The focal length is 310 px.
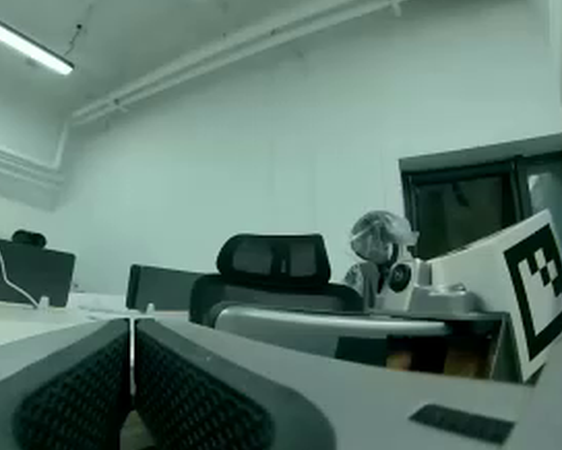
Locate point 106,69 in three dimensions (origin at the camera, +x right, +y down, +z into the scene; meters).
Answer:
(-1.963, -1.904, 3.050)

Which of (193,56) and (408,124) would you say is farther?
(193,56)

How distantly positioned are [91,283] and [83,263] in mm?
306

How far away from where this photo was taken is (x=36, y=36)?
2.31 metres

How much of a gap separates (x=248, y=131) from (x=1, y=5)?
113.85 inches

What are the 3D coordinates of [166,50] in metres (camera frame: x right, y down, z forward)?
(-1.133, -1.953, 3.000)

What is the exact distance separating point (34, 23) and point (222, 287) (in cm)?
344.0

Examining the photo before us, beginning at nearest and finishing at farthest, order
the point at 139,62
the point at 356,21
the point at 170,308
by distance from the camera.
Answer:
1. the point at 170,308
2. the point at 356,21
3. the point at 139,62

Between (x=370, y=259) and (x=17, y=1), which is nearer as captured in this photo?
(x=370, y=259)

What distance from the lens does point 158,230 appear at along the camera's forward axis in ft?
9.20

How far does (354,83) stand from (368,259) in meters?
1.70

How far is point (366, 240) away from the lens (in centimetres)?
113.1

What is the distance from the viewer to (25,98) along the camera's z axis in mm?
2913

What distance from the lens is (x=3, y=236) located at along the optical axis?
112.65 inches

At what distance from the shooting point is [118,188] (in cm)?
311.7

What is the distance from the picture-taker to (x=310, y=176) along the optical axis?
2.38m

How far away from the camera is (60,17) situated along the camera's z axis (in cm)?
217.4

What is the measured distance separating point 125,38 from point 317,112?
7.160ft

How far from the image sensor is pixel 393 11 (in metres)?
2.32

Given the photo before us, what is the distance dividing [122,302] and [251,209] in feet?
4.09

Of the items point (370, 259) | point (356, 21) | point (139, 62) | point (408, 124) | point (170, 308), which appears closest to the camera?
point (370, 259)

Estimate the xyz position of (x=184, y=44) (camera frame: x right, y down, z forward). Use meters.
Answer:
(-0.894, -1.956, 2.953)

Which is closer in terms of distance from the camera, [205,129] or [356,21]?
[356,21]
